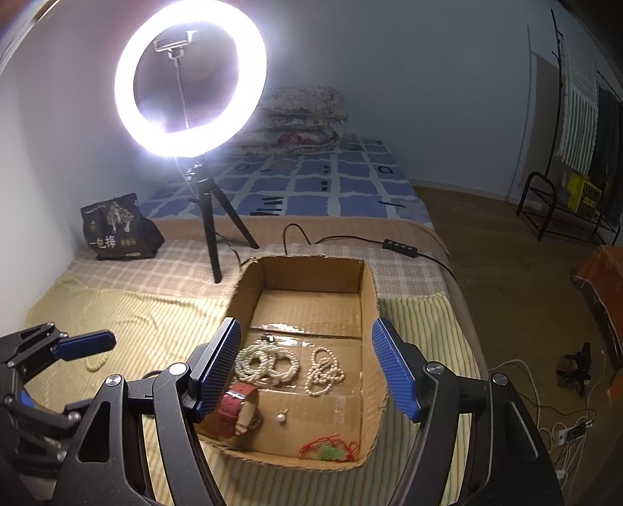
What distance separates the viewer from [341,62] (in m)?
1.062

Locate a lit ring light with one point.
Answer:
(190, 81)

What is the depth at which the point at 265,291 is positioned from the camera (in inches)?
14.43

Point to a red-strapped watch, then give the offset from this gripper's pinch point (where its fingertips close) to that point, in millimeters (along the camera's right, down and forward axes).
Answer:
(238, 409), offset (-62, 99, 50)

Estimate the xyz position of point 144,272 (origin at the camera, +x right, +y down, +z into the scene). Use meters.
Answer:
(-0.341, 0.029, 0.422)

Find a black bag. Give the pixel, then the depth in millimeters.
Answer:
(116,228), 426 millimeters

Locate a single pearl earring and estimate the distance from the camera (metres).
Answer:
[280,417], 0.214 metres

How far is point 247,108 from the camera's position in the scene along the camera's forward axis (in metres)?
0.267

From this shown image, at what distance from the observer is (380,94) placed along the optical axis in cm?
116.5

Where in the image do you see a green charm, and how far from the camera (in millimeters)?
(329, 451), 182 millimeters

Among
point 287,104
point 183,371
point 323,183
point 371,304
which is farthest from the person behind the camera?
point 287,104

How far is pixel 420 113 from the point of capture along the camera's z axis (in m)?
1.195

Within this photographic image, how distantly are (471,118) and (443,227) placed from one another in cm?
85.9

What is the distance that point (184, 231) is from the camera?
534 mm

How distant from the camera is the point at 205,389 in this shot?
0.071 metres

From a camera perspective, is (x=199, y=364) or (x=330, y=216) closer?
(x=199, y=364)

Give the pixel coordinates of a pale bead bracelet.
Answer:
[95, 361]

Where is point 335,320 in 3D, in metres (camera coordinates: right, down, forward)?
(0.040, 0.084, 0.319)

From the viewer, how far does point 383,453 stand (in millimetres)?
180

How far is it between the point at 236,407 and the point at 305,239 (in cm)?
35.2

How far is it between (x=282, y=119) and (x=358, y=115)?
62.6cm

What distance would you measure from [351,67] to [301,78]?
1.030 feet
